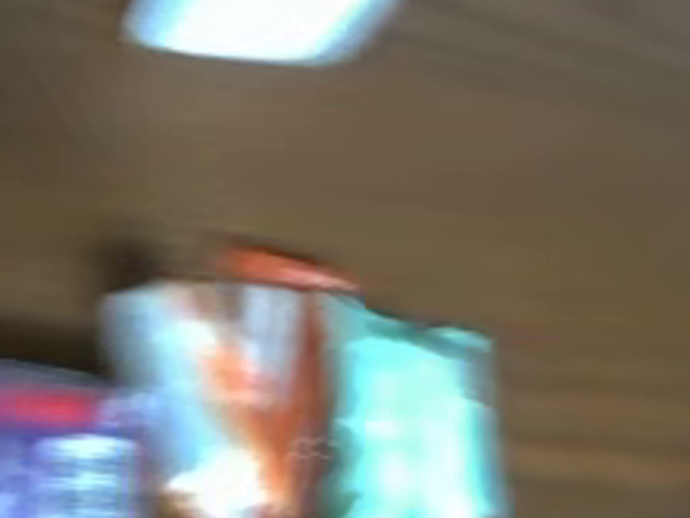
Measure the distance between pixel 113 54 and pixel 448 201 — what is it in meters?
0.165

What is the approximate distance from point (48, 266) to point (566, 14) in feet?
1.028

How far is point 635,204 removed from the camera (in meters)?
0.542

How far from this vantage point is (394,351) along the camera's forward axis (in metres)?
0.400

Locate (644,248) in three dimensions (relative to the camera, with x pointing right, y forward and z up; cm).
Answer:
(14.1, 53.6, 0.4)

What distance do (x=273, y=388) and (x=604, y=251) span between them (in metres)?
0.217

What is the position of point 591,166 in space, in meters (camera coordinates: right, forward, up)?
(0.115, 0.533, 0.044)

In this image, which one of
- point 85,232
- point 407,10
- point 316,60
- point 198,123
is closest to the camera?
point 85,232

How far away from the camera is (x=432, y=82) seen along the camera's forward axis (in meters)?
0.493

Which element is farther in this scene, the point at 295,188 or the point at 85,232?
the point at 295,188

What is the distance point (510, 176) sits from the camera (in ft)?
1.647

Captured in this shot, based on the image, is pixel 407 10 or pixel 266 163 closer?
pixel 266 163

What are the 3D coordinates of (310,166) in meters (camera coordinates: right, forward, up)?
(-0.017, 0.443, 0.039)

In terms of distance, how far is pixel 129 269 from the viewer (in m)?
0.383

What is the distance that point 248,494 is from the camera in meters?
0.335

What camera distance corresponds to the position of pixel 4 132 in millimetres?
370

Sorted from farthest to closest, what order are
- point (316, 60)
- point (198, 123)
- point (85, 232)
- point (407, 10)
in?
1. point (407, 10)
2. point (316, 60)
3. point (198, 123)
4. point (85, 232)

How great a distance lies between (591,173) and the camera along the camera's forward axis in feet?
1.744

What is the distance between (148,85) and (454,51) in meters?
0.162

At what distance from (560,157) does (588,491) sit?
6.25 inches

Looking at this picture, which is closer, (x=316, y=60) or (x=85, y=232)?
(x=85, y=232)

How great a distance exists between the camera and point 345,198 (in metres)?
0.447

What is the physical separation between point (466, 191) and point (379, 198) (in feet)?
0.158
